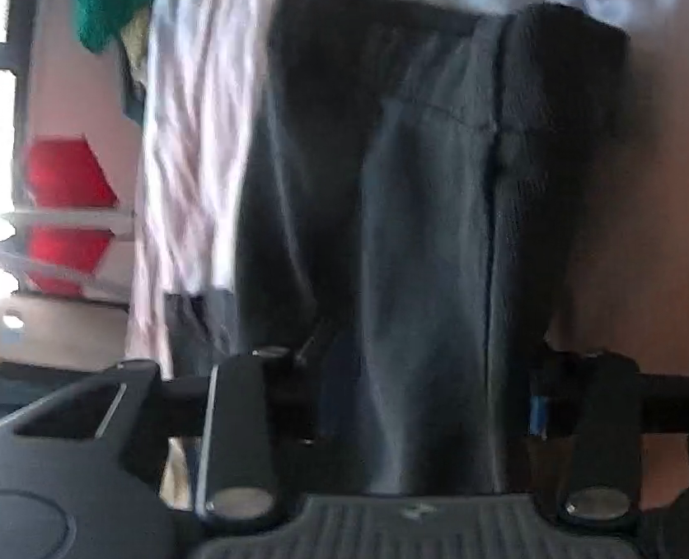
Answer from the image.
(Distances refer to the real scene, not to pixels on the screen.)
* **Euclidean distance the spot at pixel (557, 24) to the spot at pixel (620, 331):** 3.1 inches
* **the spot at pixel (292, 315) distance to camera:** 8.7 inches
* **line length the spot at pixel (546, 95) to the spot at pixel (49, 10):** 73.7 inches
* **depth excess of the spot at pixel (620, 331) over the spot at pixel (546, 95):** 1.5 inches
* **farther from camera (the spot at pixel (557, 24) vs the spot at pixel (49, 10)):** the spot at pixel (49, 10)
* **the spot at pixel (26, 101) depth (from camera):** 66.1 inches
